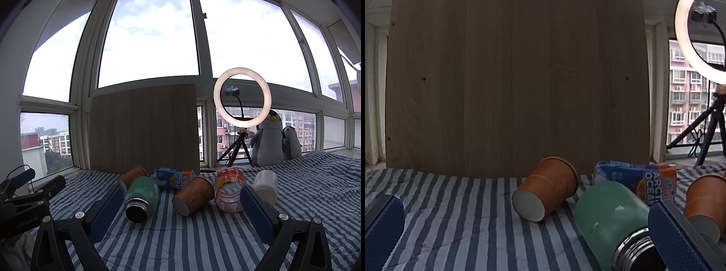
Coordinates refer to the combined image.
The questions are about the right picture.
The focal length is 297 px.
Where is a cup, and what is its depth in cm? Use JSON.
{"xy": [547, 189], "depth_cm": 38.3}
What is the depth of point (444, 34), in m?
0.580
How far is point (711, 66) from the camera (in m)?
0.578
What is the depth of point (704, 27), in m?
0.589
